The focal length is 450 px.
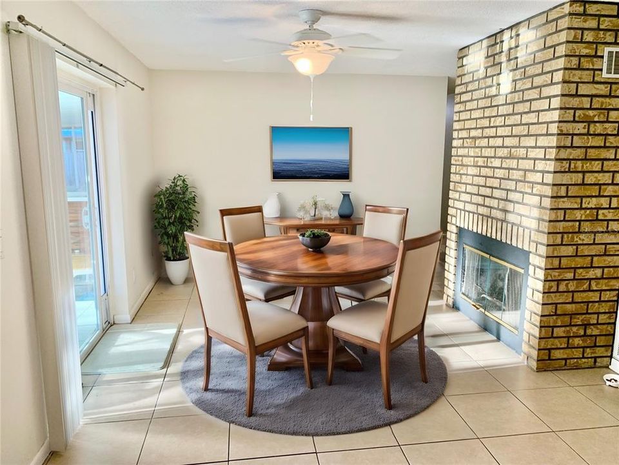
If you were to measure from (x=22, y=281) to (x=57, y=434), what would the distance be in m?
0.80

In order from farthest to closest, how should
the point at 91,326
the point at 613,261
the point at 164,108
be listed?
the point at 164,108 → the point at 91,326 → the point at 613,261

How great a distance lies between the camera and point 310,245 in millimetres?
3160

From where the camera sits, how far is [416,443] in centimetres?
229

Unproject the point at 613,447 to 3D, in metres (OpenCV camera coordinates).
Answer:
(1.53, 1.08, 2.26)

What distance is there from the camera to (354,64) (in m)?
4.58

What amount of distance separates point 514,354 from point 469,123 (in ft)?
6.42

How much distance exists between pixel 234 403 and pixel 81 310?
1564mm

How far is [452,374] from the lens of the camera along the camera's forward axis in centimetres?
301

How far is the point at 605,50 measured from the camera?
9.04ft

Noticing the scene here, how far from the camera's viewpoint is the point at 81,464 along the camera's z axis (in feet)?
6.97

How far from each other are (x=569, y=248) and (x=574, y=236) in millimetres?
88

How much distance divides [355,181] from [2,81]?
159 inches

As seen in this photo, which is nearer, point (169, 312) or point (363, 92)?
point (169, 312)

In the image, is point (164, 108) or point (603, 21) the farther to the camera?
point (164, 108)

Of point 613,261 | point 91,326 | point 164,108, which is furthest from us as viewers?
point 164,108

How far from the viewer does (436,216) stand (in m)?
5.69

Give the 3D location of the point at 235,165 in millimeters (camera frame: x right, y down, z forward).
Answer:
(-867, -791, 5285)

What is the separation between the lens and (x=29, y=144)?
6.61ft

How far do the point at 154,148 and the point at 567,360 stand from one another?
177 inches

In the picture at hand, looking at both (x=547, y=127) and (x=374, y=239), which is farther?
(x=374, y=239)

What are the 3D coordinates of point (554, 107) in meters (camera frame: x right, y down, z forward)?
(1.54, -0.79, 2.83)

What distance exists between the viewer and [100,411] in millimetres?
2574
